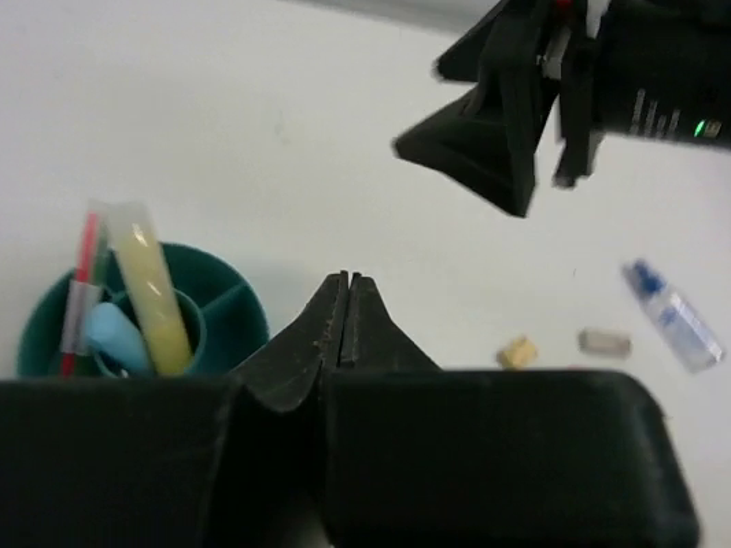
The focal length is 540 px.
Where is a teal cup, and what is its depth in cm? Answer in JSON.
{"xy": [222, 314], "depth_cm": 38.6}
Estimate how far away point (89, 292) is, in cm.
33.5
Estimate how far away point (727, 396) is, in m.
0.549
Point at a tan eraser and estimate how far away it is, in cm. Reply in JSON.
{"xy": [521, 352], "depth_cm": 50.1}
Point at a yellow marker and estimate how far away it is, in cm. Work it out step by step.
Position in the image: (130, 232)
Endpoints: (129, 296), (170, 282)
Size in pixels = sqrt((170 - 129)**2 + (296 - 282)**2) = 43 px
Physical size ~ 2.4 cm
Distance = focal length * physical size / size in pixels = 540 * 2.4 / 43 = 30.1 cm
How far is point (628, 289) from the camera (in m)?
0.583
